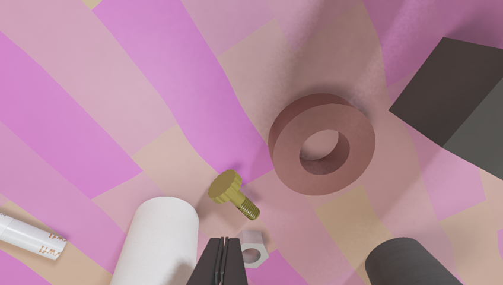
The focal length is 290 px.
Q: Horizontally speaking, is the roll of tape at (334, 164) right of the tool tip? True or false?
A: True.
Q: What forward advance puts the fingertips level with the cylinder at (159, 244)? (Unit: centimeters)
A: The cylinder at (159, 244) is 3.2 cm ahead.
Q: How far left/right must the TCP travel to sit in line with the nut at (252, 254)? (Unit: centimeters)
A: 1.2 cm right, more or less.
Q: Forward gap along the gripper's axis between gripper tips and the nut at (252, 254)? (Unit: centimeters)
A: 8.9 cm forward.
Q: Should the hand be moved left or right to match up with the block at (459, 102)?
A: Right, I think.
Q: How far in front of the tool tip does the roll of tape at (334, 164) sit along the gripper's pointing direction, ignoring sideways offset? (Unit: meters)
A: Roughly 0.070 m.
